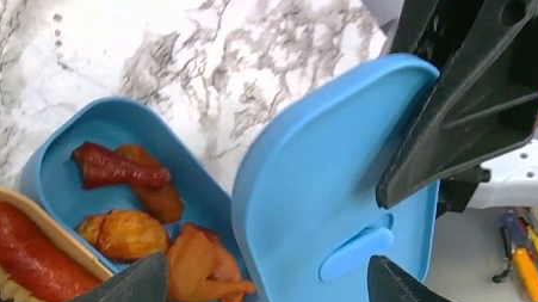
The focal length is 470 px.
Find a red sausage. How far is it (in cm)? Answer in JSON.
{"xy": [17, 245], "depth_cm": 25.4}
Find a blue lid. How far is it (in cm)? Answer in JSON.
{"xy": [311, 225], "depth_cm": 18.2}
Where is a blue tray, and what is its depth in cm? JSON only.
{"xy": [112, 122], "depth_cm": 32.5}
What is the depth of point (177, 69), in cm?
39.4
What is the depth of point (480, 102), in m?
0.19
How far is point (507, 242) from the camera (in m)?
0.80
